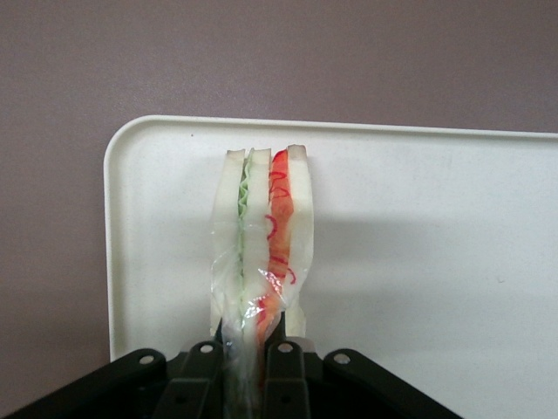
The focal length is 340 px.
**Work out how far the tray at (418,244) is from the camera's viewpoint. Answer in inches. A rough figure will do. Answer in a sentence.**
From where the picture was taken, the tray at (418,244) is about 10 in away.

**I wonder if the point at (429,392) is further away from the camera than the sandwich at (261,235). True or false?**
true

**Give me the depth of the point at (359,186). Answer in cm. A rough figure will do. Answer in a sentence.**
The z-distance from the camera to the point at (359,186) is 24 cm.

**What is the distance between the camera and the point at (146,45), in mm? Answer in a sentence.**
The depth of the point at (146,45) is 218 mm.

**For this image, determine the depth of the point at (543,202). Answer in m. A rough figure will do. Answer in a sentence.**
The distance from the camera to the point at (543,202) is 0.25 m.

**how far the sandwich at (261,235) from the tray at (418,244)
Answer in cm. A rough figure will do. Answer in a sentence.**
As the crow flies, the sandwich at (261,235) to the tray at (418,244) is 14 cm.

